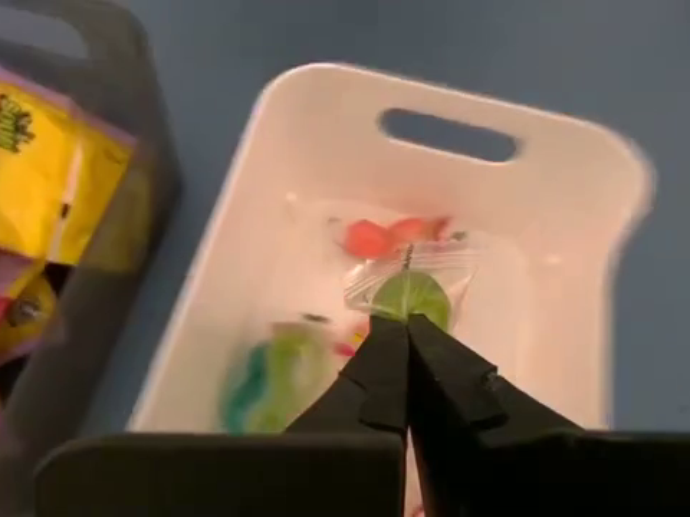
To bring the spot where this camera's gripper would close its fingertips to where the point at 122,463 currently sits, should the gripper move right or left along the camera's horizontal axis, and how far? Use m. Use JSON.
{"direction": "left", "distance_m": 0.030}

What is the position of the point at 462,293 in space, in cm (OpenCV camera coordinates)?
(5.1, 1.5, 20.3)

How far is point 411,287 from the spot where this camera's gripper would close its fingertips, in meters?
0.09

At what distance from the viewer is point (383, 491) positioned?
0.04 m

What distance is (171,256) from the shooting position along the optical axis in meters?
0.21

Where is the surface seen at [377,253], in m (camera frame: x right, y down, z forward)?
(0.014, -0.002, 0.207)

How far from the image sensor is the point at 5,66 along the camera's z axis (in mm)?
184

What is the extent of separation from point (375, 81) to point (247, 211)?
2.52 inches

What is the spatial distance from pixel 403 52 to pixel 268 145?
14.5 centimetres

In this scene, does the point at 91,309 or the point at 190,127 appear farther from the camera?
the point at 190,127

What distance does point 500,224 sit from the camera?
0.21 metres

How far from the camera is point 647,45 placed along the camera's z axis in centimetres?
28.5

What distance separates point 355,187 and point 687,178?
187mm

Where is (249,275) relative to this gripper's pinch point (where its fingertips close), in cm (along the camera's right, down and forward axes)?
(-5.0, -1.4, 7.3)

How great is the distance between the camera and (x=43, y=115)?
0.18 m

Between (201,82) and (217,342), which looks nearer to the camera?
(217,342)

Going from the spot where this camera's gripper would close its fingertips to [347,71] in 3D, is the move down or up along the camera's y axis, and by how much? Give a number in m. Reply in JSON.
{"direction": "up", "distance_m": 0.085}

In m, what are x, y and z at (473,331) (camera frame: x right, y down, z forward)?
(0.055, 0.031, 0.199)

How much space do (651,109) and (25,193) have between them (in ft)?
1.04

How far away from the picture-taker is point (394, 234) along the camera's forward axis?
0.688ft

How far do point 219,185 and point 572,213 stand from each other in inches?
6.31

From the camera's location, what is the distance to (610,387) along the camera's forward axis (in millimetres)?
199

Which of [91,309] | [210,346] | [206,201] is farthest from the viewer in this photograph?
[206,201]

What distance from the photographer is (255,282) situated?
0.624ft

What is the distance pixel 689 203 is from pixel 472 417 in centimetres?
25.1

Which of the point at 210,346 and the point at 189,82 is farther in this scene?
the point at 189,82

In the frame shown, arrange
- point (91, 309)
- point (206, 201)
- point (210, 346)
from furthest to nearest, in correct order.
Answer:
1. point (206, 201)
2. point (91, 309)
3. point (210, 346)
